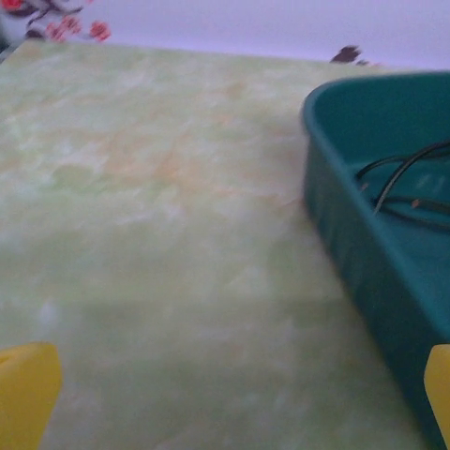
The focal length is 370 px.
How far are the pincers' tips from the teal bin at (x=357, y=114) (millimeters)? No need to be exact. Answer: 184mm
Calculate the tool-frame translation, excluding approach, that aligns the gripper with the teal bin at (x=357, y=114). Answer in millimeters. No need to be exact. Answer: 71mm right and 20mm up
